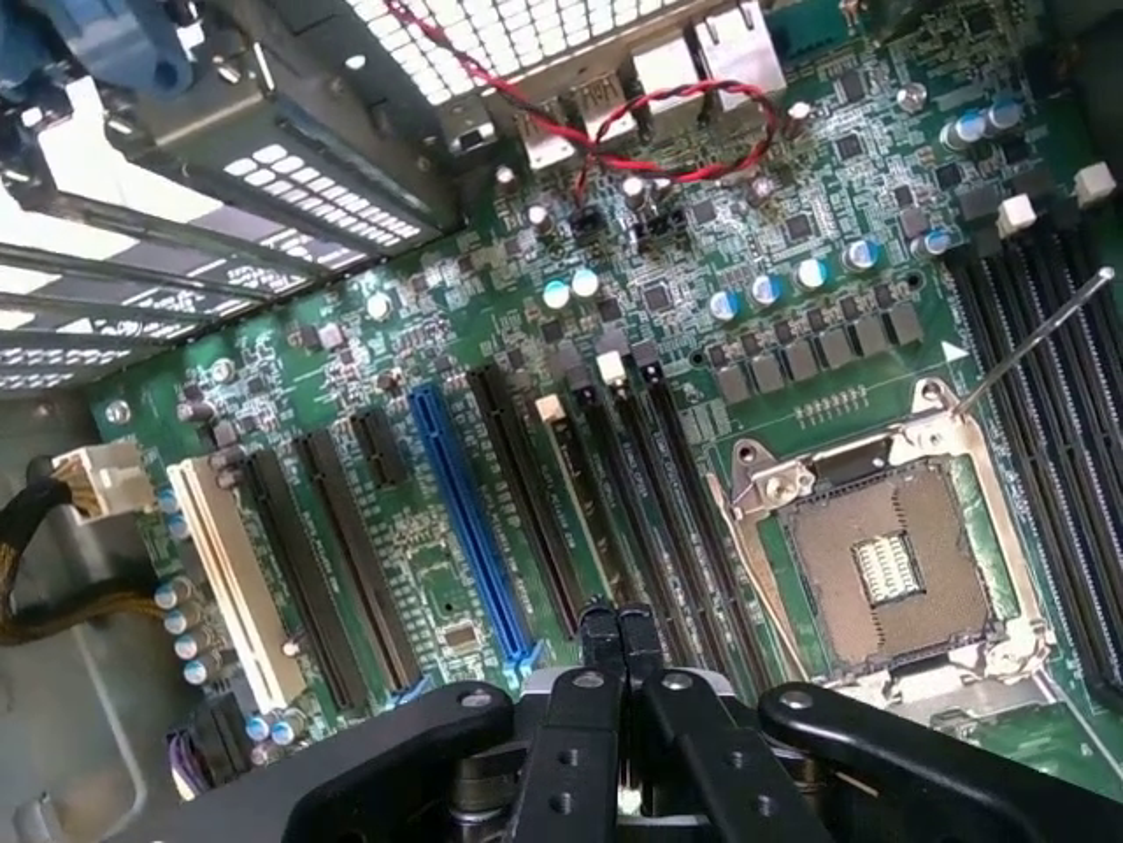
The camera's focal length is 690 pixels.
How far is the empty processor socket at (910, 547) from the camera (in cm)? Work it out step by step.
Physical span ≈ 7.6 cm
Opposite edges: (766, 595), (1012, 515)
Span in pixels = √((1012 − 766)² + (595 − 515)²) = 259 px
Distance from the camera = focal length × physical span ÷ span in pixels = 690 × 7.6 ÷ 259 = 20.2 cm
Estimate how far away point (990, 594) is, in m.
0.20
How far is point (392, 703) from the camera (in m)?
0.22
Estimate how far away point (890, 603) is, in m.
0.21
